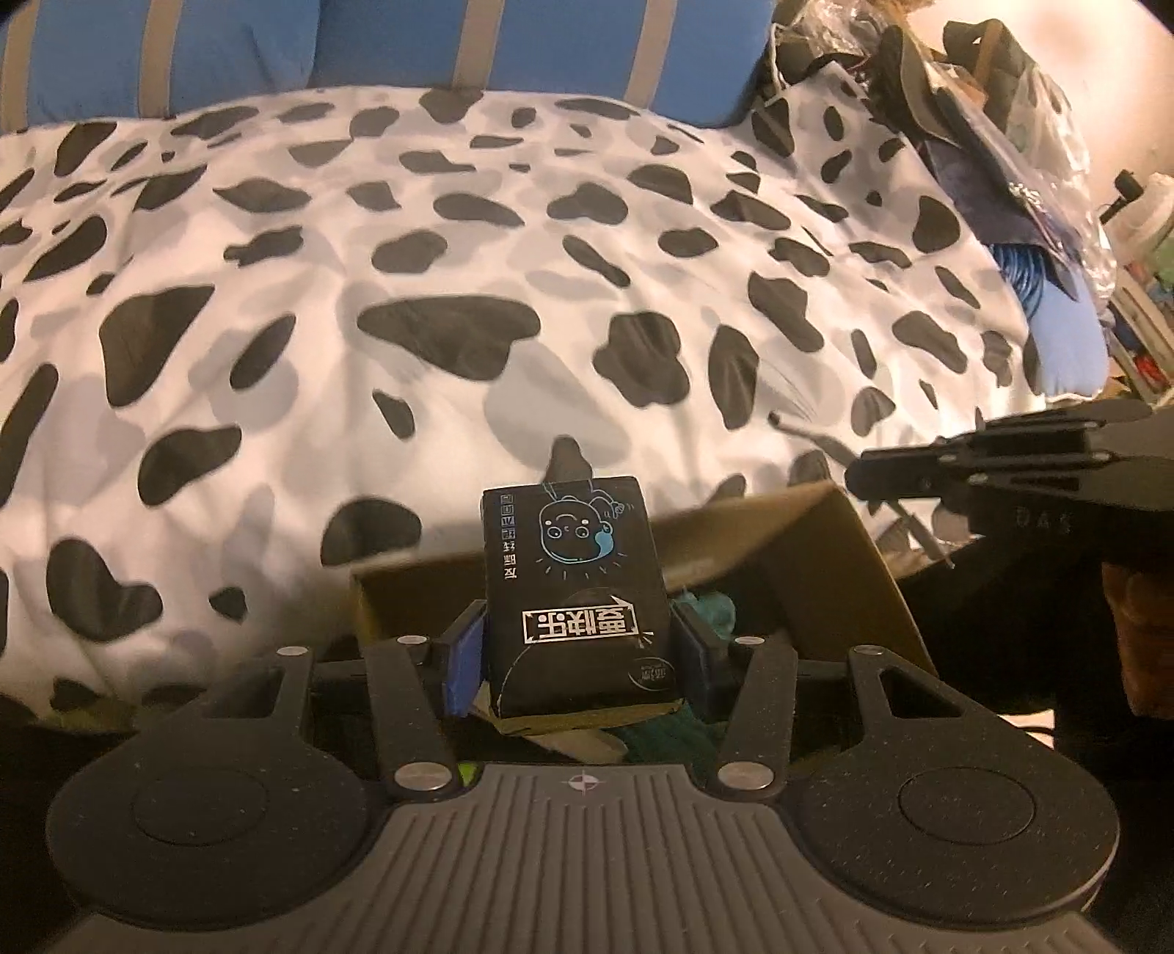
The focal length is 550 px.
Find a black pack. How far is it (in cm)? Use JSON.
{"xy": [577, 595], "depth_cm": 13.6}
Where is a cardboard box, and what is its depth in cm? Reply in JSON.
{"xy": [822, 558], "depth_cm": 30.0}
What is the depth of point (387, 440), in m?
0.252
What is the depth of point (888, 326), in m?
0.439
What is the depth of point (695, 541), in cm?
27.8
